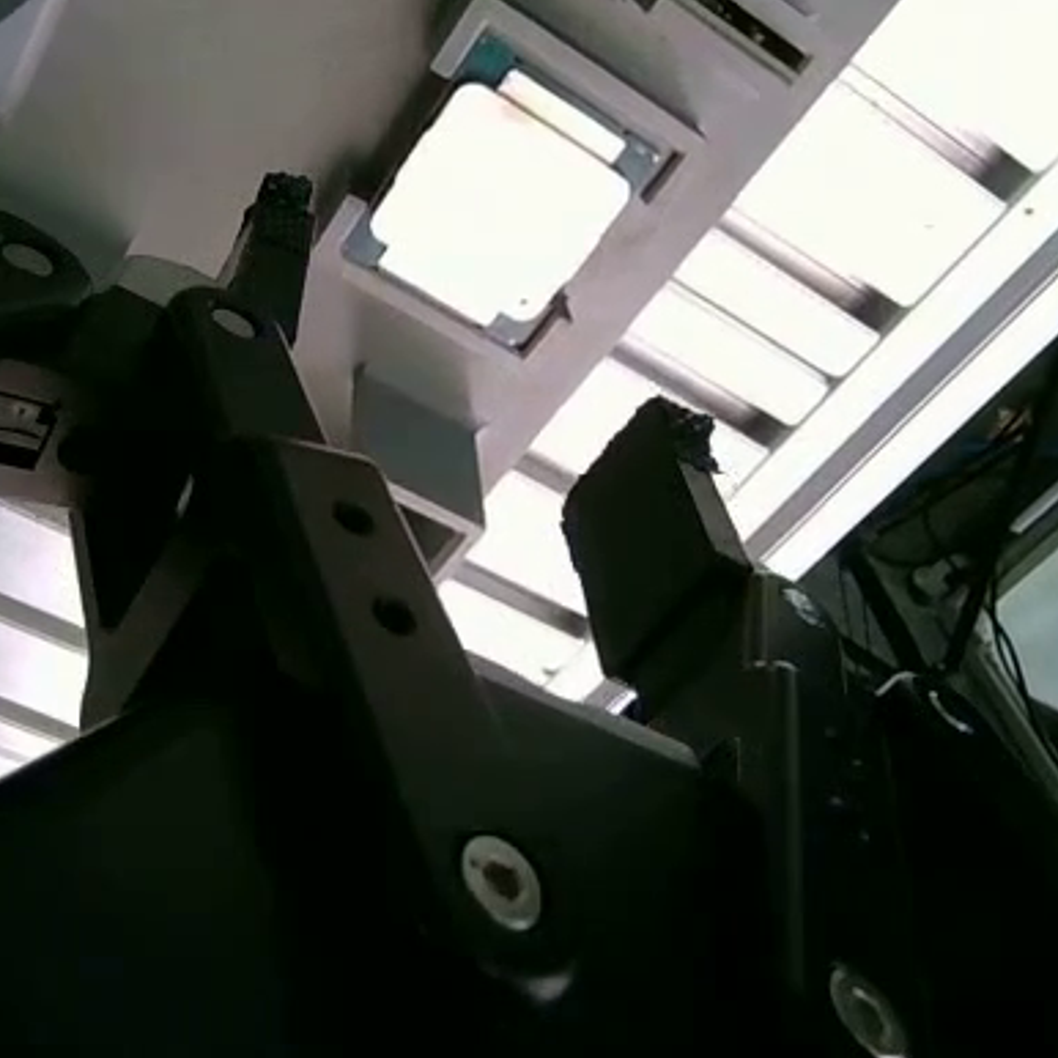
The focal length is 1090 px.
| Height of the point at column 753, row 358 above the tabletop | 0 centimetres |
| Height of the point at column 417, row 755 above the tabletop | 18 centimetres |
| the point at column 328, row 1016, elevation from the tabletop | 20 centimetres |
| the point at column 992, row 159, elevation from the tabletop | 0 centimetres |
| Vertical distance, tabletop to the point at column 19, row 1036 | 20 centimetres |
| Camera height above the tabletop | 23 centimetres |
